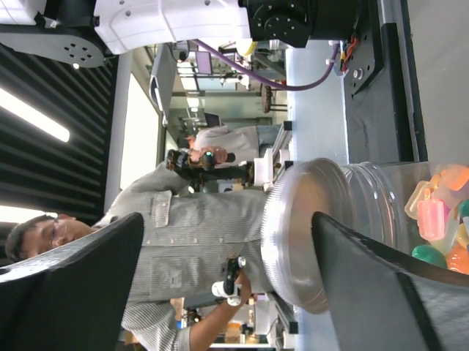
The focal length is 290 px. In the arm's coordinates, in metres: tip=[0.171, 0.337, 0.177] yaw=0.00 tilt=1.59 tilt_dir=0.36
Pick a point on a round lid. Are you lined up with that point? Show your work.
Round lid: at (313, 186)
Where the gripper would land if it went straight down: (300, 218)
Gap right in the picture ≈ 0.018 m
Gap up in the picture ≈ 0.001 m
Picture right, in the arm's axes = (cos(yaw), sin(yaw)) = (cos(0.00), sin(0.00)) = (1.000, 0.000)
Picture up, in the arm's axes = (-sin(yaw), cos(yaw)) = (0.000, 1.000)
Move = gap right × picture right + gap up × picture up = 0.018 × (1.000, 0.000) + 0.001 × (0.000, 1.000) = (0.018, 0.001) m
New position = tip + move = (0.171, 0.337) + (0.018, 0.001) = (0.189, 0.338) m
Length of the move = √(0.018² + 0.001²) = 0.018 m
Lined up (within 0.02 m)? 0.018 < 0.02, so yes
